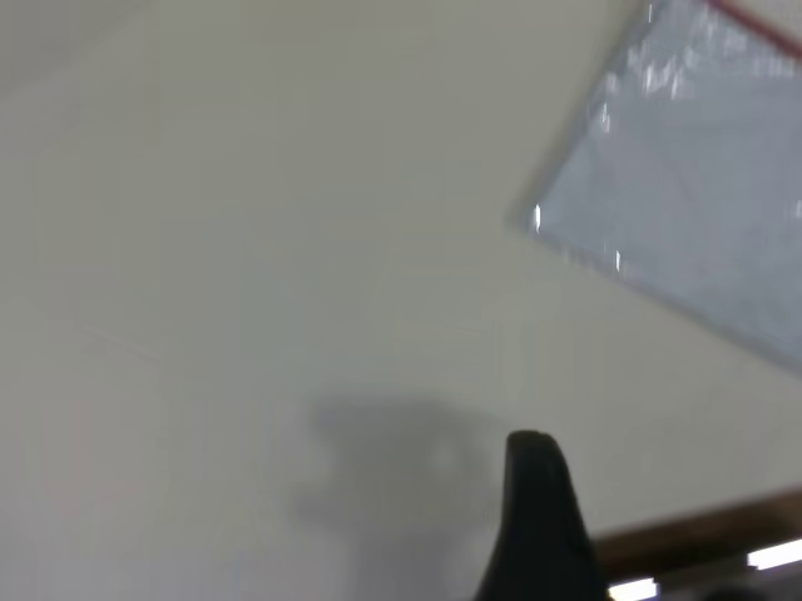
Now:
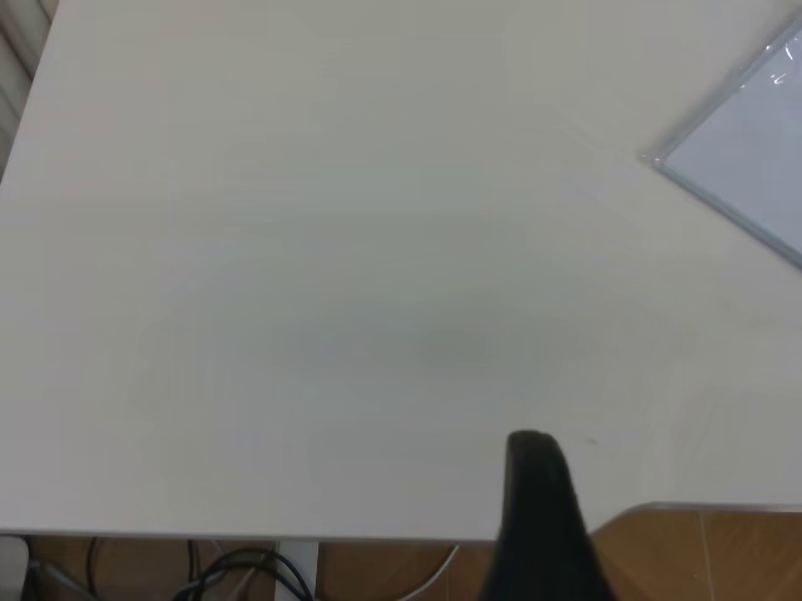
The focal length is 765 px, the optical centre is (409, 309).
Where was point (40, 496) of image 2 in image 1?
out of view
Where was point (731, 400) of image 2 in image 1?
[615, 447]
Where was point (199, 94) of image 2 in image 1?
[72, 267]
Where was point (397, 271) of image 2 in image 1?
[313, 403]
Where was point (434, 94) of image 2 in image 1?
[296, 206]
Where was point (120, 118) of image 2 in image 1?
[6, 315]
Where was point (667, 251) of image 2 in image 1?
[541, 319]
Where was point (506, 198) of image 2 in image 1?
[391, 303]
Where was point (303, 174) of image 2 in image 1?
[200, 328]
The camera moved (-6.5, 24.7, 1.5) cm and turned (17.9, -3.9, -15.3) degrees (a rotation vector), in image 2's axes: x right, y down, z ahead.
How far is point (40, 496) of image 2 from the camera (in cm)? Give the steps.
Same point in image 1: out of view, so can't triangulate
Depth by eye: about 44.5 cm
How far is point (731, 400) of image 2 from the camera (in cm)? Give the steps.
Same point in image 1: (615, 447)
Lens distortion: small
With the camera's turn undone = (615, 447) rotated by (-17.9, 3.9, 15.3) degrees = (617, 789)
Disparity in y = 789 - 400 = 389 px
Pixels from centre = 789 - 309 = 480 px
Depth = (focal length * move down - pixels from centre * move ahead) / disparity = (765 * 24.7 - 480 * 1.5) / 389 = (18895.5 - 720) / 389 = 18175.5 / 389 = 46.7 cm
